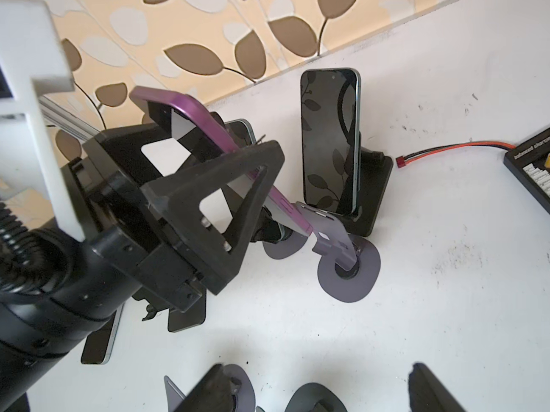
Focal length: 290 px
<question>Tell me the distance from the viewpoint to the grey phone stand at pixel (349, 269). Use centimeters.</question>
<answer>Roughly 34.8 cm from the viewpoint.</answer>
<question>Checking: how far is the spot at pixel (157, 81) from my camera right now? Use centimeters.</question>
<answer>Its depth is about 66.7 cm.</answer>
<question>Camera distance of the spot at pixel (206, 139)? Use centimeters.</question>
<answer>I'd say 17.3 cm.</answer>
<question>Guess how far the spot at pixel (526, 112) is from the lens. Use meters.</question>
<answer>It's roughly 0.315 m from the lens.</answer>
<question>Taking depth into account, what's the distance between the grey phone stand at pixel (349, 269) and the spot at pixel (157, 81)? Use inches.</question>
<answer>They're about 22.4 in apart.</answer>
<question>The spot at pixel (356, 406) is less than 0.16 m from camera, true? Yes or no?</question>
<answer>no</answer>
